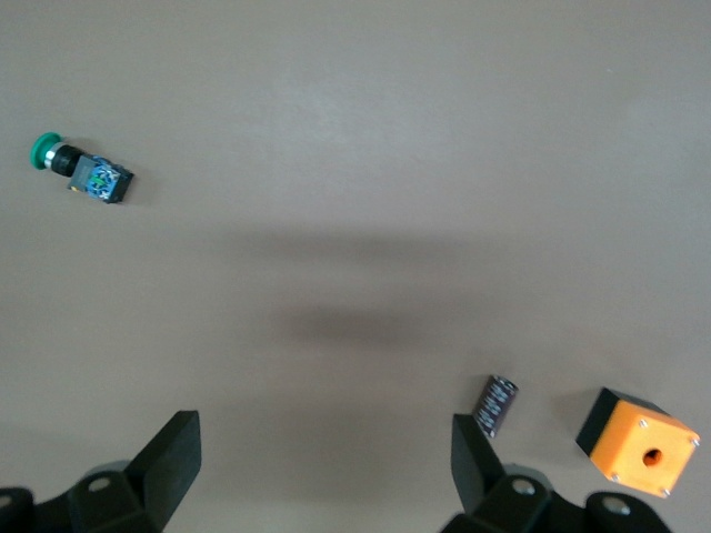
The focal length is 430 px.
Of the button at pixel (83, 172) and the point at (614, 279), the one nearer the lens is the button at pixel (83, 172).
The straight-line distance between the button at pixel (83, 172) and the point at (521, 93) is 0.43 m.
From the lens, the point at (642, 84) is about 0.43 m away.
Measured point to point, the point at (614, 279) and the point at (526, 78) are 0.23 m apart.
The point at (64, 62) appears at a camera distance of 0.41 m.
